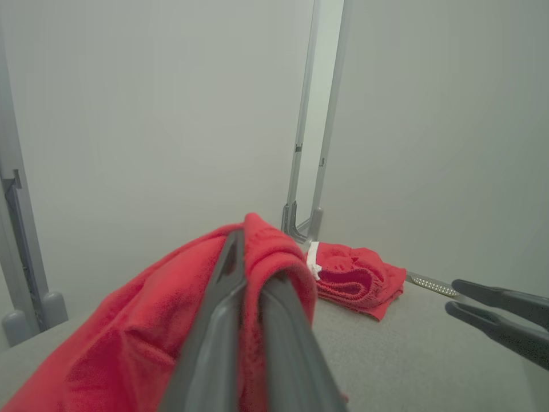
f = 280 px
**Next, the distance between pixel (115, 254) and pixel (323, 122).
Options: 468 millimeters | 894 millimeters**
894 millimeters

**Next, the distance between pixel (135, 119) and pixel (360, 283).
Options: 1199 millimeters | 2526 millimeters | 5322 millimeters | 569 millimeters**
569 millimeters

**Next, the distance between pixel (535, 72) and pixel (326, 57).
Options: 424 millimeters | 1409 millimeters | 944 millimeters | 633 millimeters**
633 millimeters

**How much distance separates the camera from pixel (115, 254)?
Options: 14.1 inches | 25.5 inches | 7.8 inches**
25.5 inches

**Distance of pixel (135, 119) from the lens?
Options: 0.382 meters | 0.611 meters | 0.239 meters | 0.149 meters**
0.611 meters

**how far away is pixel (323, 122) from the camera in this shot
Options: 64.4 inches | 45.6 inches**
45.6 inches

